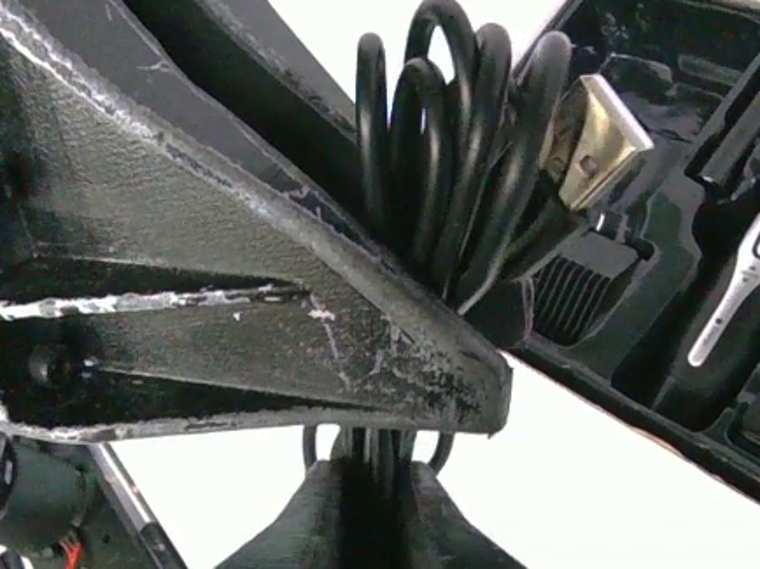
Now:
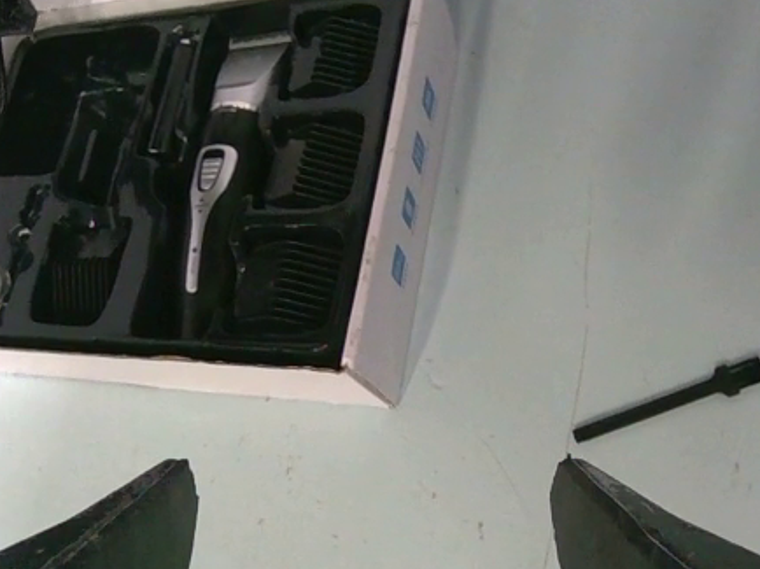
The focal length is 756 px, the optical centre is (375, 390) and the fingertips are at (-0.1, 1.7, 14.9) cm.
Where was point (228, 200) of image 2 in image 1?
out of view
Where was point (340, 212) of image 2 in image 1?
out of view
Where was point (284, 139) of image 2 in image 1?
out of view
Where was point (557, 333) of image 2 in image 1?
out of view
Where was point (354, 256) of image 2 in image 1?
out of view
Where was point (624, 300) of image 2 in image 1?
out of view
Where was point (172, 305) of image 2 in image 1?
[656, 364]
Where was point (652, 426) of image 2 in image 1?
out of view
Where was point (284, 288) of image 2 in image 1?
out of view
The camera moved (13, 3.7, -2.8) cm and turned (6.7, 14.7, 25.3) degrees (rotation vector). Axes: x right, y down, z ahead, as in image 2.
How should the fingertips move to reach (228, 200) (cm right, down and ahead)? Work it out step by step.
Same point in image 1: out of view, so can't triangulate
Depth by eye ≈ 36.5 cm
Right of the camera = (x - centre x) · depth / focal length = (228 - 375) · 36.5 / 756 = -7.1 cm
Down from the camera = (y - centre y) · depth / focal length = (200 - 390) · 36.5 / 756 = -9.2 cm
From the fingertips = (right, down, depth) - fingertips = (-7.1, -9.2, 36.5) - (-0.1, 1.7, 14.9) = (-7.0, -10.9, 21.6) cm
Between the fingers? no
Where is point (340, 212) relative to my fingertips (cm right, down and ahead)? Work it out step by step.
Same point in image 1: out of view, so can't triangulate
Depth by eye ≈ 33.0 cm
Right of the camera = (x - centre x) · depth / focal length = (340 - 375) · 33.0 / 756 = -1.5 cm
Down from the camera = (y - centre y) · depth / focal length = (212 - 390) · 33.0 / 756 = -7.8 cm
From the fingertips = (right, down, depth) - fingertips = (-1.5, -7.8, 33.0) - (-0.1, 1.7, 14.9) = (-1.4, -9.5, 18.1) cm
Between the fingers? no
